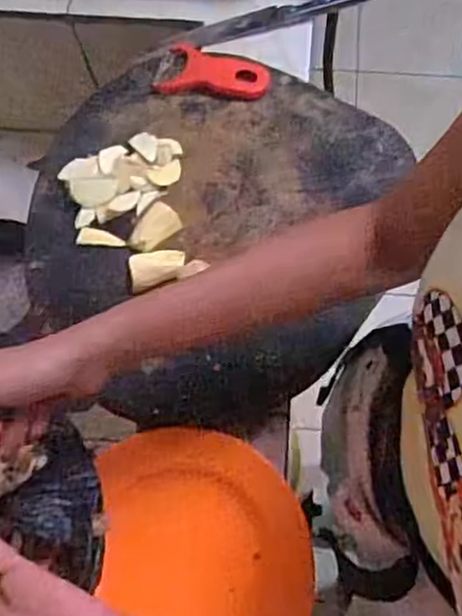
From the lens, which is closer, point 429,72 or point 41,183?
point 41,183

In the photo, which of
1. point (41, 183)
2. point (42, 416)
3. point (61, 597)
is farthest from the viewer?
point (41, 183)

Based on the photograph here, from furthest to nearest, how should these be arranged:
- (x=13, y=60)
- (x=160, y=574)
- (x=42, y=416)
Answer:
1. (x=13, y=60)
2. (x=160, y=574)
3. (x=42, y=416)

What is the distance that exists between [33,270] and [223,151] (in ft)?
0.688

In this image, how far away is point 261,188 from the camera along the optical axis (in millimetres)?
628

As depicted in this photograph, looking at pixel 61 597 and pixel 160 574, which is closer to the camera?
pixel 61 597

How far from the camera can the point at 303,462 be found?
1.337 meters

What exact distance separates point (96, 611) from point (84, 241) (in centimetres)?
32.5

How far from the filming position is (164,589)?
0.577 m

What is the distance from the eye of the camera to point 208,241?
24.19 inches

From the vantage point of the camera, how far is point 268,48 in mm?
757

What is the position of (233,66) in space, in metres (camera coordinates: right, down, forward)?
(0.002, -0.249, 0.662)

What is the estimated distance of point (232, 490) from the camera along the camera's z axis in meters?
0.593

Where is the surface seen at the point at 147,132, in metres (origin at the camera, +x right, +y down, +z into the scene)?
(-0.082, -0.175, 0.649)

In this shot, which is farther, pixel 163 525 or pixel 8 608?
pixel 163 525

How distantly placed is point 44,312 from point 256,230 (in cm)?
20.4

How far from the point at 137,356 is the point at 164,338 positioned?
2.1cm

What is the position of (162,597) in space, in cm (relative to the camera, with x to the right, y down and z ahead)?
(-5.3, 22.6, 57.6)

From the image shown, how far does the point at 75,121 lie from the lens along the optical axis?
656 millimetres

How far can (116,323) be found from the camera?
436mm

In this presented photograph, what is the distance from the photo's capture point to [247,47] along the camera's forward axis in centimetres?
75.9

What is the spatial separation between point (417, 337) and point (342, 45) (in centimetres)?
150.0

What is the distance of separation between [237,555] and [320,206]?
306 mm
